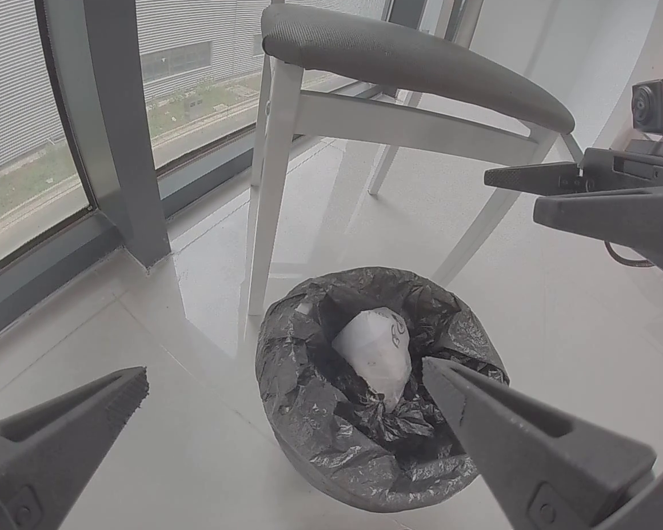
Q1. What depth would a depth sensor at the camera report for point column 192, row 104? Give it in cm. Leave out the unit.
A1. 56.1

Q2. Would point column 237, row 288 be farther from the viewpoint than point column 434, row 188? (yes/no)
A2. no

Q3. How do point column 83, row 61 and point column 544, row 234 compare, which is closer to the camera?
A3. point column 83, row 61

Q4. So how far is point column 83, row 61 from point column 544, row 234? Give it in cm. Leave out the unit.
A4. 133.7

